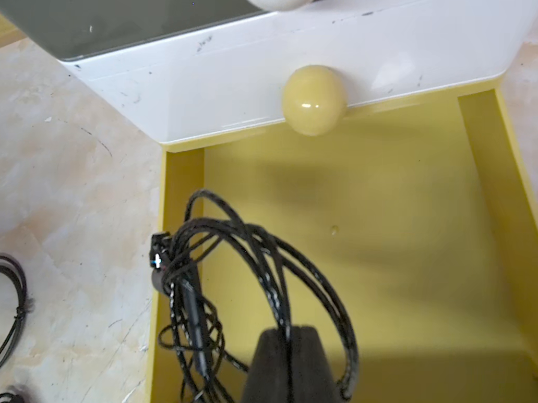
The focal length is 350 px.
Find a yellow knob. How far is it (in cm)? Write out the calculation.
Pixel: (314, 100)
Opposite edges: (282, 100), (346, 100)
Size in pixels = 346 − 282 = 64 px
Physical size ≈ 2.8 cm
Distance = focal length × physical size / size in pixels = 350 × 2.8 / 64 = 15.3 cm
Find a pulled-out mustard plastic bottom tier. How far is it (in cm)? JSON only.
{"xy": [402, 202], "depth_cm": 23.1}
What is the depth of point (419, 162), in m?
0.237
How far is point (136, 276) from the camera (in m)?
0.256
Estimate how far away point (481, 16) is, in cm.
13.7
